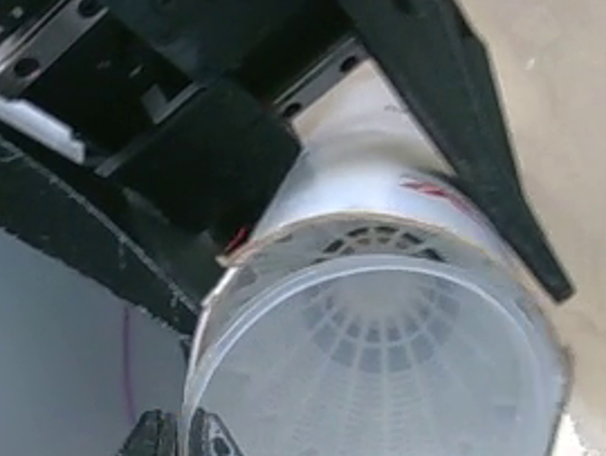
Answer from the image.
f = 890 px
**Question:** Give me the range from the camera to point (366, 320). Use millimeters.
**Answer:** About 180 millimeters.

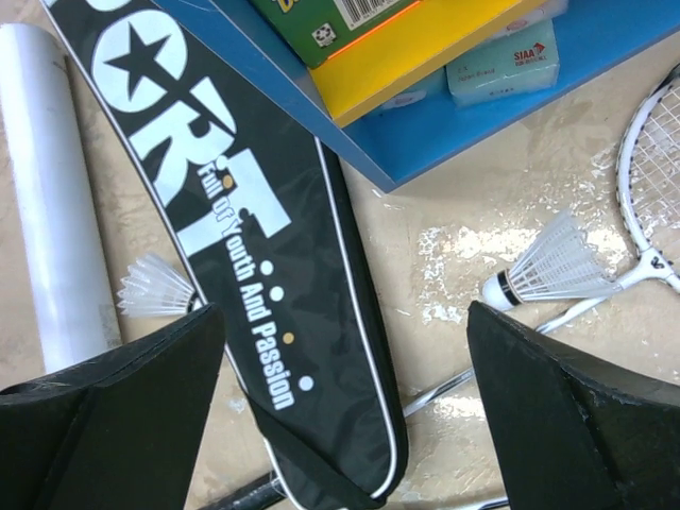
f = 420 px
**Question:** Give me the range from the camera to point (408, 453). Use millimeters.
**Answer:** About 296 millimeters.

